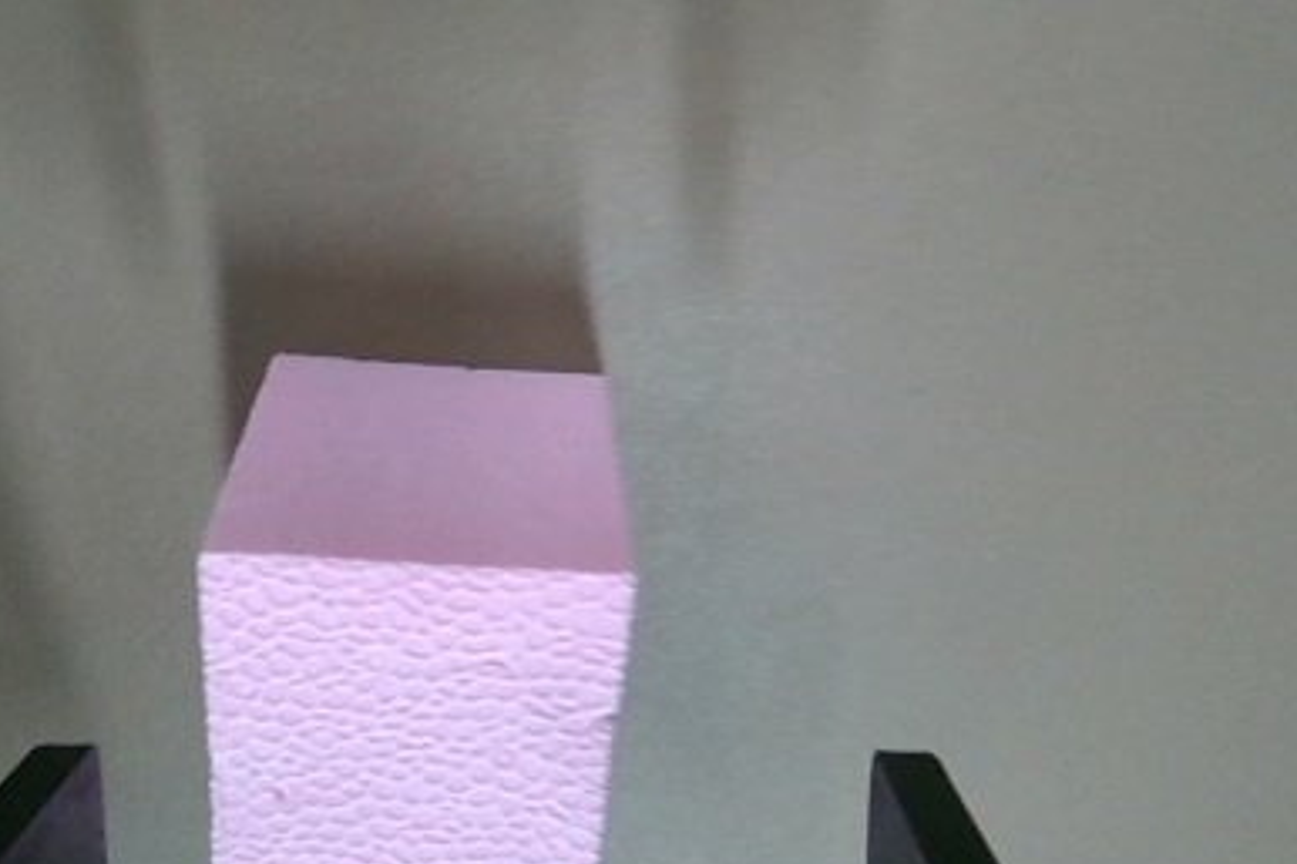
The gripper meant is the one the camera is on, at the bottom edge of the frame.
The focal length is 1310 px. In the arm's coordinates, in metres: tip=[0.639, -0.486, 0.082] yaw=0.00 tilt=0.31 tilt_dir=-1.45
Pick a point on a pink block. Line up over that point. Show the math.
Pink block: pixel (418, 546)
Going straight down, the gripper lands at: (489, 693)
Error right in the image ≈ -0.009 m
Error up in the image ≈ 0.023 m
Image right, in the arm's axes = (cos(yaw), sin(yaw)) = (cos(0.00), sin(0.00)) = (1.000, 0.000)
Image up, in the arm's axes = (-sin(yaw), cos(yaw)) = (0.000, 1.000)
Move = error right × image right + error up × image up = -0.009 × (1.000, 0.000) + 0.023 × (0.000, 1.000) = (-0.009, 0.023) m
New position = tip + move = (0.639, -0.486) + (-0.009, 0.023) = (0.630, -0.463) m
Distance to move = √((-0.009)² + 0.023²) = 0.025 m
Lined up before the move (within 0.02 m)? 0.025 ≥ 0.02, so no
